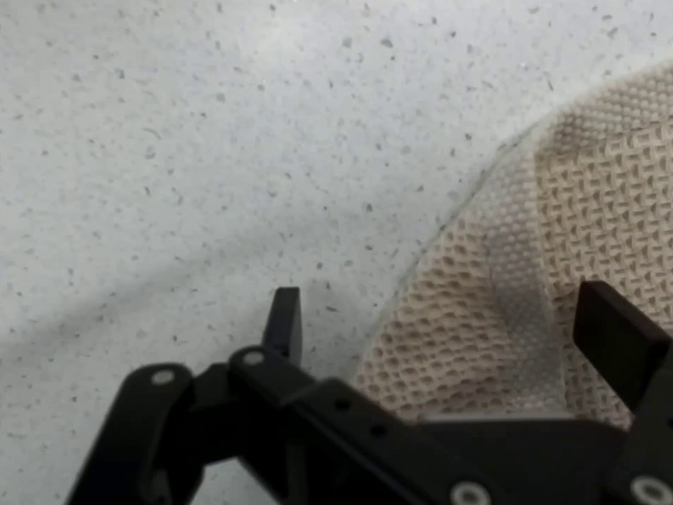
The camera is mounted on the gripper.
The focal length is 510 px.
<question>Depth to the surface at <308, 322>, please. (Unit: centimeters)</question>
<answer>18.2</answer>
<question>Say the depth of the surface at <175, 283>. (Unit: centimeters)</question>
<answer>18.5</answer>
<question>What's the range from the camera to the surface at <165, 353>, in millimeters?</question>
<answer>192</answer>
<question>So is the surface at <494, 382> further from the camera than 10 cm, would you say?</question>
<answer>yes</answer>
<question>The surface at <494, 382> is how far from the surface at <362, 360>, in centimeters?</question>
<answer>4.4</answer>
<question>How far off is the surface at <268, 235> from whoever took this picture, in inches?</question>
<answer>6.9</answer>
